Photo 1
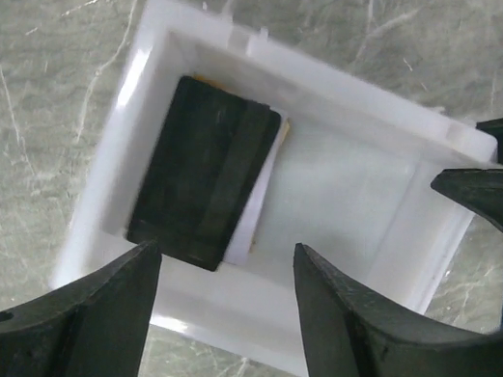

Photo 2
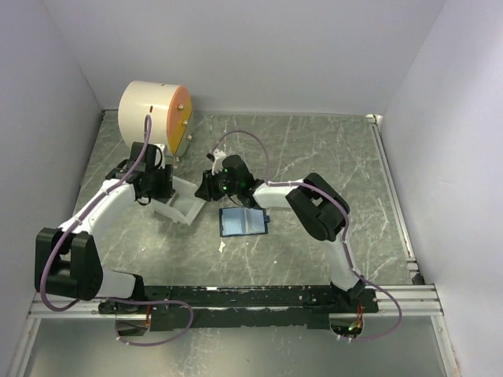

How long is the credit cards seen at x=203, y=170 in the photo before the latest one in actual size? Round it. About 0.09 meters
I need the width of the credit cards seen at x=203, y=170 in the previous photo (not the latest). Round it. About 0.05 meters
